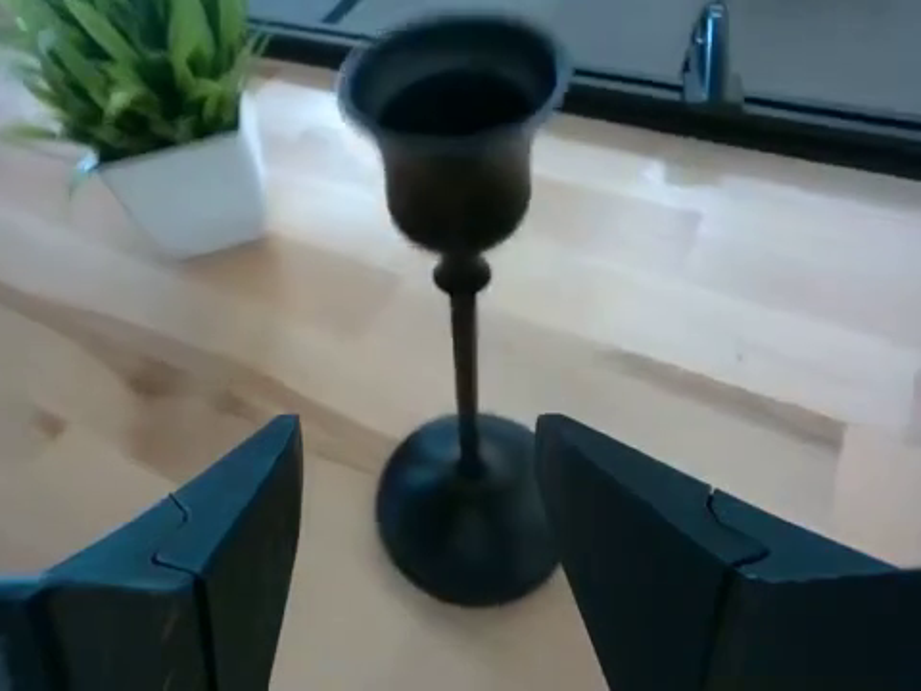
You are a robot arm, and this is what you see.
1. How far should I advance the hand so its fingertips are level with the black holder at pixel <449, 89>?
roughly 1.0 cm
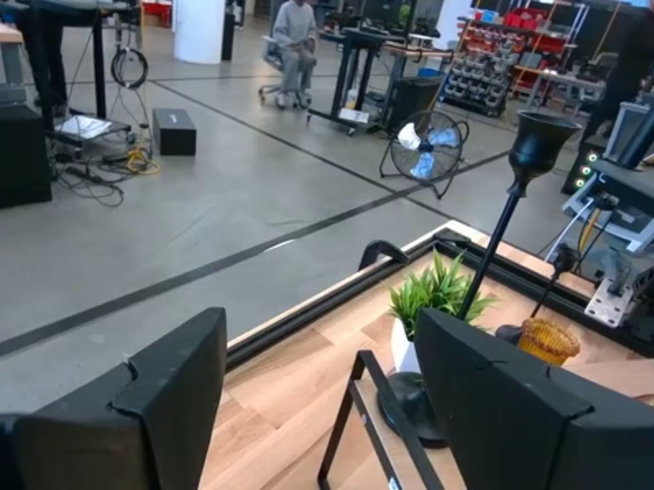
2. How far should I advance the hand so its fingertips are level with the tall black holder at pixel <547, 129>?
roughly 32.1 cm
